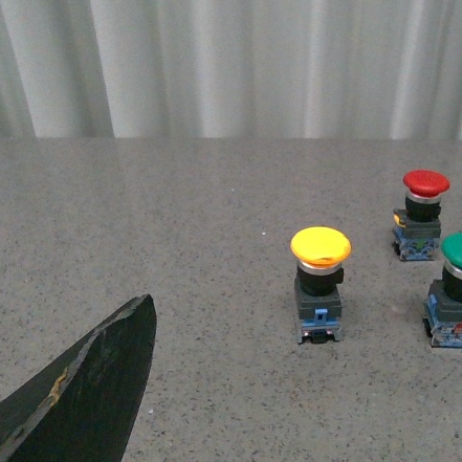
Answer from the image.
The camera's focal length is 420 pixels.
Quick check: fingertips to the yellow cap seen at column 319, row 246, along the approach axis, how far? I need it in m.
0.146 m more.
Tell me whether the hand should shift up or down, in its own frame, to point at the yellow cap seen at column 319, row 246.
Move down.
